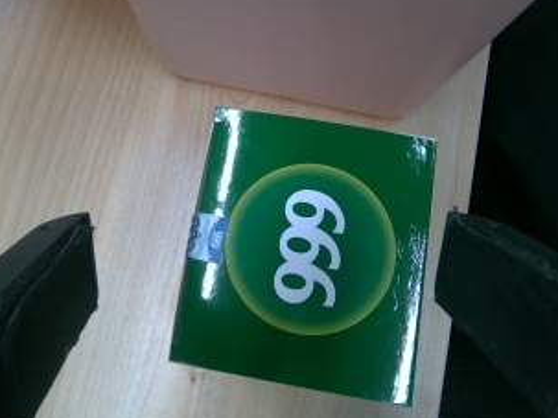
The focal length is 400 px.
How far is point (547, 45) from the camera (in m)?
0.213
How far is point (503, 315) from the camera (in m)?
0.074
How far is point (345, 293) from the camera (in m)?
0.126
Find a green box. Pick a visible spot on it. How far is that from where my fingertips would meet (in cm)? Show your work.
Where the fingertips would meet: at (258, 234), depth ≈ 11.4 cm
Green box: at (301, 293), depth ≈ 12.6 cm
Ahead = object depth - fingertip depth = 12.6 - 11.4 = 1.2 cm
Right of the fingertips ≈ 1.4 cm
Down from the fingertips ≈ 1.9 cm
Straight-line distance = √(ahead² + right² + down²) = √(1.2² + 1.4² + 1.9²) = 2.6 cm
